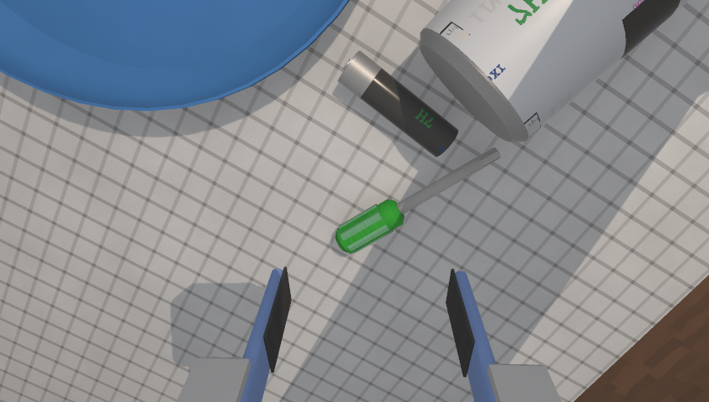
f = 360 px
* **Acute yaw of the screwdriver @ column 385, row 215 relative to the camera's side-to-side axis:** 33°
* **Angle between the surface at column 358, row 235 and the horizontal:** 7°
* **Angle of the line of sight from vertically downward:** 19°
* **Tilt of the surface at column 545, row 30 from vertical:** 85°
